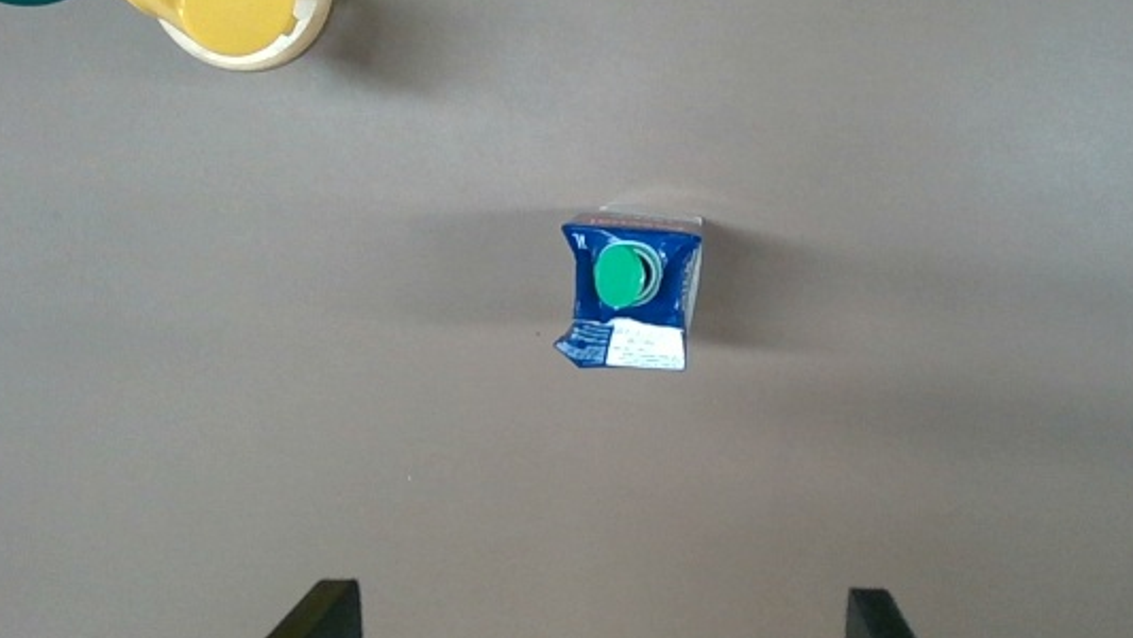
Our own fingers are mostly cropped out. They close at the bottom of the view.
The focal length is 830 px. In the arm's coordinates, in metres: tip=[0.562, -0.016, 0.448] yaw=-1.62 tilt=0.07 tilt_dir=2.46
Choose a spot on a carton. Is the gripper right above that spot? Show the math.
Carton: at (632, 292)
Spot straight below the gripper: (668, 318)
Error right in the picture ≈ -0.011 m
Error up in the picture ≈ 0.043 m
Picture right, in the arm's axes = (cos(yaw), sin(yaw)) = (cos(-1.62), sin(-1.62)) = (-0.049, -0.999)
Picture up, in the arm's axes = (-sin(yaw), cos(yaw)) = (0.999, -0.049)
Move = error right × picture right + error up × picture up = -0.011 × (-0.049, -0.999) + 0.043 × (0.999, -0.049) = (0.043, 0.009) m
Target = tip + move = (0.562, -0.016) + (0.043, 0.009) = (0.605, -0.007) m
Distance to move = √(0.043² + 0.009²) = 0.044 m
Lined up (within 0.02 m)? 0.044 ≥ 0.02, so no
